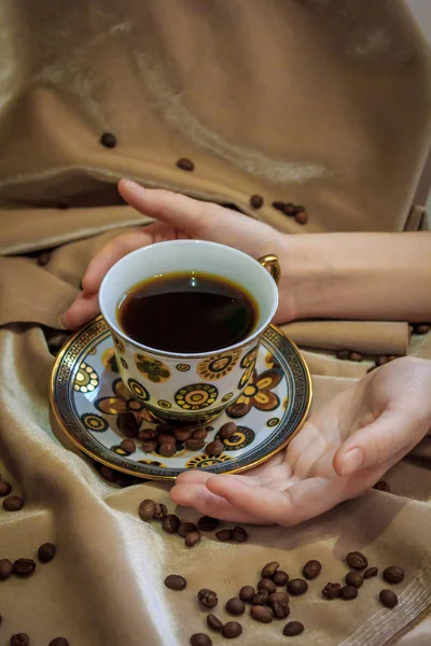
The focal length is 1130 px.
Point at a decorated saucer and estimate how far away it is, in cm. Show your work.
Position in the image: (110, 405)
Endpoints: (52, 403), (306, 413)
Apparent size = √((306 − 52)² + (413 − 403)²) = 254 px
Actual size ≈ 14.6 cm
Distance from the camera = focal length × actual size ÷ apparent size = 1130 × 14.6 ÷ 254 = 65.0 cm
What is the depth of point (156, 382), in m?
0.61
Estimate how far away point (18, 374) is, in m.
0.69
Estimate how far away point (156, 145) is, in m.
0.81
